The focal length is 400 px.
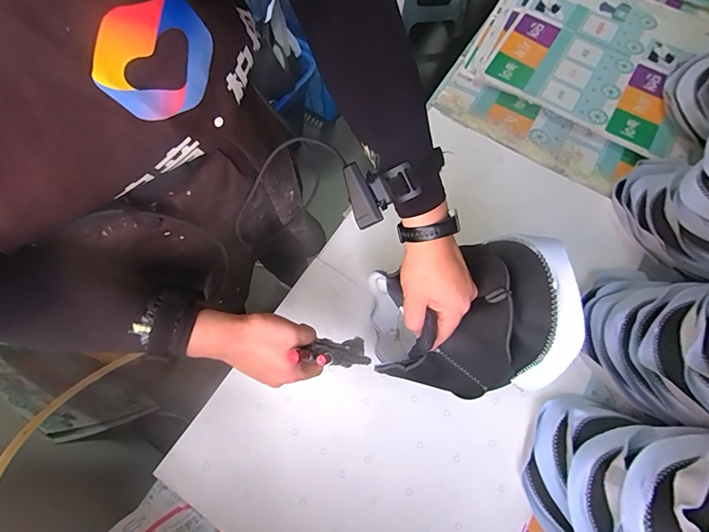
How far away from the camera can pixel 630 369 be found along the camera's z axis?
624 millimetres

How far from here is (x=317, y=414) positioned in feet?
1.956

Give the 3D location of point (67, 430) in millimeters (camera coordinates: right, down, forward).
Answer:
(-680, 390, 902)

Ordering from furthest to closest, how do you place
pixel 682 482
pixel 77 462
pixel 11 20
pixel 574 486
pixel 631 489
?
pixel 77 462
pixel 574 486
pixel 631 489
pixel 682 482
pixel 11 20

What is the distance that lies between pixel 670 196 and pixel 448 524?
608 mm

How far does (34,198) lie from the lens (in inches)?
9.76

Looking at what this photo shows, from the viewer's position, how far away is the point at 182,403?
1.318 m

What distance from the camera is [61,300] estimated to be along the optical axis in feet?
1.206

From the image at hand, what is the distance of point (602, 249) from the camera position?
732mm

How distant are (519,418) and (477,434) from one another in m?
0.066

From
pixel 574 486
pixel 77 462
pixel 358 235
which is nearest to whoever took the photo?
pixel 574 486

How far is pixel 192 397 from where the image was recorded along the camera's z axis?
1.326 metres

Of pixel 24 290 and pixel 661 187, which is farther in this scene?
pixel 661 187

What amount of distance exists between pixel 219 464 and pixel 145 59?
20.88 inches

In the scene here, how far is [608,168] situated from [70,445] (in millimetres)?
1268

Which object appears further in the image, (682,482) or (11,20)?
(682,482)

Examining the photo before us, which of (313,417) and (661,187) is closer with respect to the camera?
(313,417)

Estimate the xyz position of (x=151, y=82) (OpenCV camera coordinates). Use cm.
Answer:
(-12.6, -11.3, 24.0)

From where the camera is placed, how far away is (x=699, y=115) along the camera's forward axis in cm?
80.5

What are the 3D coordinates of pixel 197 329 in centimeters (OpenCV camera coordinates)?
(-15.8, 6.4, 39.3)

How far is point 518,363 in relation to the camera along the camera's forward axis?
471 millimetres

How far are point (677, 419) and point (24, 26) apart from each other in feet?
2.608

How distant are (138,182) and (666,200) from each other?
77.6 cm
